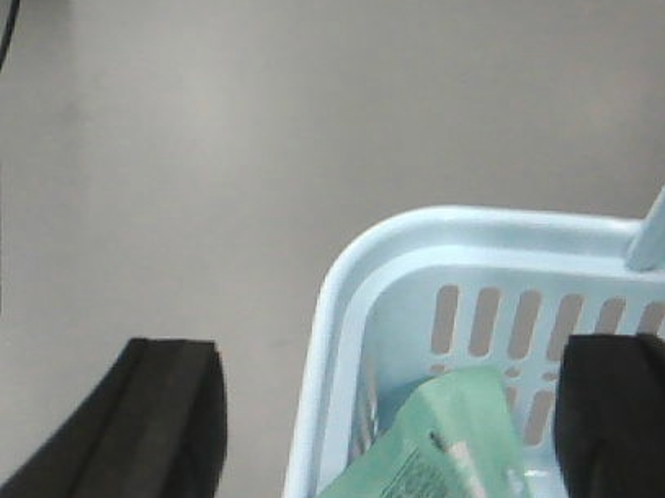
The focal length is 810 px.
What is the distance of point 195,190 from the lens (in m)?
1.415

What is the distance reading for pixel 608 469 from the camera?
0.287 feet

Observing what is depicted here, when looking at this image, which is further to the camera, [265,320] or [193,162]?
[193,162]

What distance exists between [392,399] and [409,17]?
1.437 metres

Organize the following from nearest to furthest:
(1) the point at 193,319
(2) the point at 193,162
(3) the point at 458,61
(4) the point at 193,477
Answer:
(4) the point at 193,477 < (1) the point at 193,319 < (2) the point at 193,162 < (3) the point at 458,61

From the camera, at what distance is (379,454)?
0.994 ft

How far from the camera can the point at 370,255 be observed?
0.305 meters

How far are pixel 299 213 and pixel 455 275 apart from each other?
43.00 inches

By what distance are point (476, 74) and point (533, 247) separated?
1.351 meters

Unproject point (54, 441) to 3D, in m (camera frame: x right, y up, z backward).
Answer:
(-0.032, -0.022, -0.098)

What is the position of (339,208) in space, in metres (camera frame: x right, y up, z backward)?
(0.012, 0.072, -1.409)

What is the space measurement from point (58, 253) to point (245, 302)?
31.5 cm

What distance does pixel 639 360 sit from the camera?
10.3 cm

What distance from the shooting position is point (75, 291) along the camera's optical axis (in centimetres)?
130.9

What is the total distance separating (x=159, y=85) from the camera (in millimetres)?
1541

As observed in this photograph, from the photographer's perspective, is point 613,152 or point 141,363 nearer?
point 141,363

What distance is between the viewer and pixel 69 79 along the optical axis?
5.050ft

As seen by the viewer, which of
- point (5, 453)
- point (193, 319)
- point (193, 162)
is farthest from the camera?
point (193, 162)

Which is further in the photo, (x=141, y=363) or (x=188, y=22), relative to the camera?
(x=188, y=22)

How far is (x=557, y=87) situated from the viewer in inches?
62.49

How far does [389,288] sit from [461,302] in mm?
42

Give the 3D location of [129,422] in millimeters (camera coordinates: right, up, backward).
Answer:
(-23, -19, -96)

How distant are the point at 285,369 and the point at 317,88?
58.0cm
